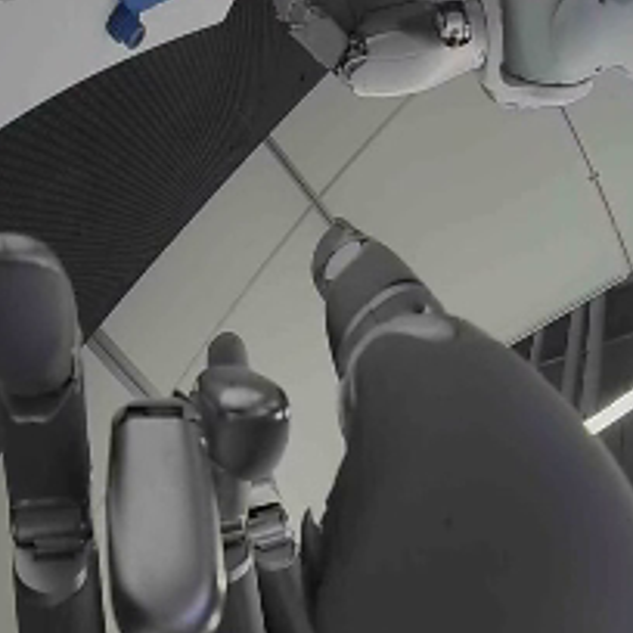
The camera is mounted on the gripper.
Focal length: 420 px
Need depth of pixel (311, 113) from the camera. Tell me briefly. 1.43 m or so.
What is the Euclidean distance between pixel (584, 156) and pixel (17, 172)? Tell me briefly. They're about 1.54 m apart.
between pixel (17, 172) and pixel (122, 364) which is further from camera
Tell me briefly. The farther one is pixel (122, 364).
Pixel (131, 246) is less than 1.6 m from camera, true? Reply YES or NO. YES
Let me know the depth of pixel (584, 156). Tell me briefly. The depth is 1.24 m.
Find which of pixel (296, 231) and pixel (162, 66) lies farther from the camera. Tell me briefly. The farther one is pixel (296, 231).
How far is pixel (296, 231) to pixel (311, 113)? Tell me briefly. The distance is about 0.35 m.
